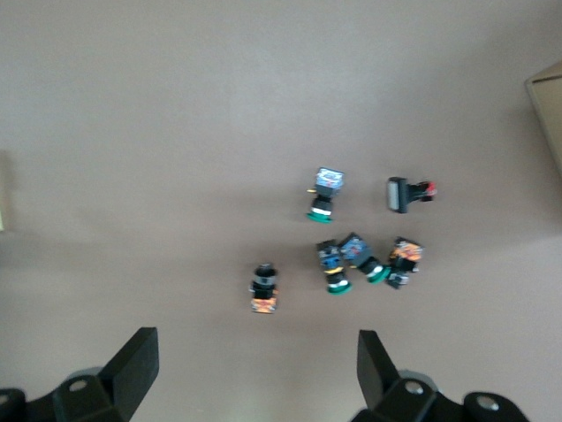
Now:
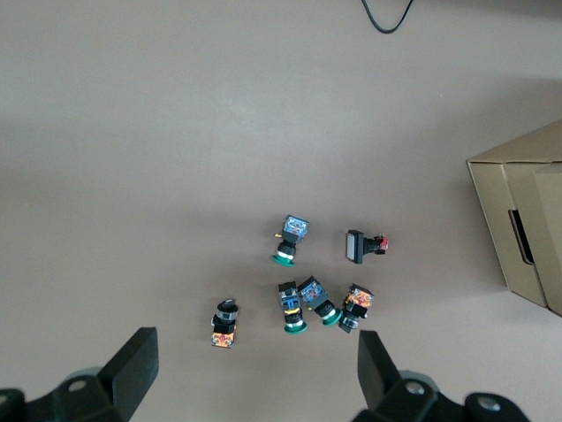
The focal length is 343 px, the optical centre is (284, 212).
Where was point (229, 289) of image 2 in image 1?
[265, 253]
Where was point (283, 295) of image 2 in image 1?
[322, 254]
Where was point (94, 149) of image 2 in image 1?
[110, 119]
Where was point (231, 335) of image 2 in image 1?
[271, 300]
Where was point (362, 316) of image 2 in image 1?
[411, 270]
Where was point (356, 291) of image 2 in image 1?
[402, 244]
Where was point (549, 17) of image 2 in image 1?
out of view
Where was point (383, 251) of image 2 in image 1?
[431, 197]
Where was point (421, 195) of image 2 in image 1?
[472, 129]
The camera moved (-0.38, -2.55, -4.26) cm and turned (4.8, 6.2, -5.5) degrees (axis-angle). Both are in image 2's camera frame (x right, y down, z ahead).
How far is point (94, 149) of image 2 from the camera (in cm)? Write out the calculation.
Same point in image 1: (110, 119)
Lens distortion: small
Corrected for the turn = (110, 119) rotated by (-4.8, -6.2, 5.5) degrees = (74, 126)
Disparity in y = 126 - 149 = -23 px
Pixels from centre = 126 - 212 = -86 px
Depth = (focal length * move down - pixels from centre * move ahead) / disparity = (343 * (-2.55) - (-86) * (-4.26)) / (-23) = (-874.65 - 366.36) / (-23) = -1241.01 / (-23) = 54.0 cm
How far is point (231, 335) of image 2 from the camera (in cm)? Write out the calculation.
Same point in image 1: (271, 300)
Lens distortion: small
Corrected for the turn = (271, 300) rotated by (-4.8, -6.2, 5.5) degrees = (223, 329)
Disparity in x = 223 - 231 = -8 px, too small to triangulate
Depth by eye ~ 55.7 cm
